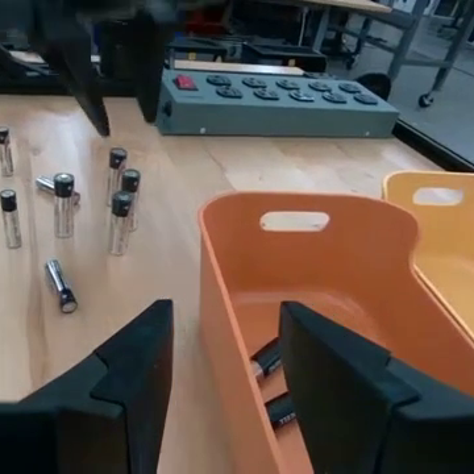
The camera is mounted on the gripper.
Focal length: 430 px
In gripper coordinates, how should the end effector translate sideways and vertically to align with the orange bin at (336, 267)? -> Right 9 centimeters, then down 6 centimeters
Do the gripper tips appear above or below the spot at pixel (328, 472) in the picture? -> Above
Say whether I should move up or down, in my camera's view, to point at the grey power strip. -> Up
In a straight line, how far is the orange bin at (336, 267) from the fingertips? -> About 20 centimeters
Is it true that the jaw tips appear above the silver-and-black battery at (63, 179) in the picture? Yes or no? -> No
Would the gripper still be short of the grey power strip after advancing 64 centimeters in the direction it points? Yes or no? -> No
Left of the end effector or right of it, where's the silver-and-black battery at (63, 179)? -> Left
